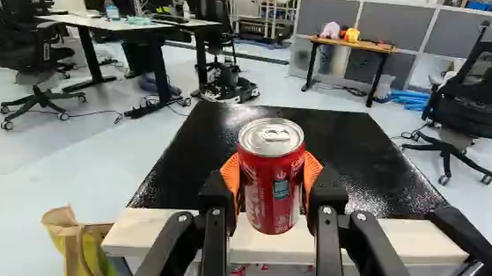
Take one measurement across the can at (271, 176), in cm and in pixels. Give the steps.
Physical size ≈ 11.5 cm
Opposite edges: (271, 118), (271, 234)
Apparent size = 234 - 118 = 116 px
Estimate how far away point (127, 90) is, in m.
2.530
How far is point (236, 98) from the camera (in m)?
2.318
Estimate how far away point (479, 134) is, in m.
1.504
